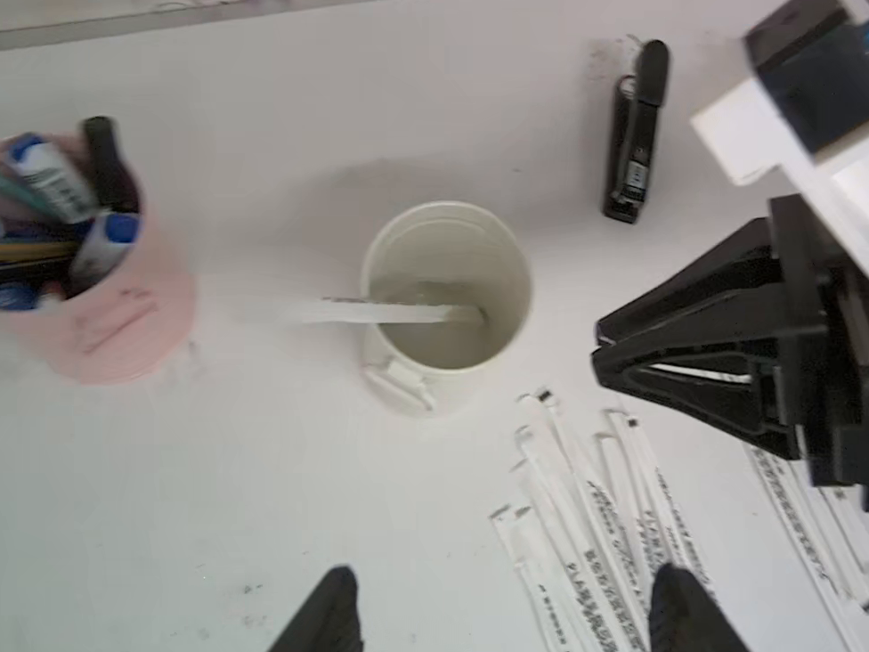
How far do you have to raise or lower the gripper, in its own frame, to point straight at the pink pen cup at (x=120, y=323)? It's 80 mm down.
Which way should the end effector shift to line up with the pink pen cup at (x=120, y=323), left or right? Left, that's it.
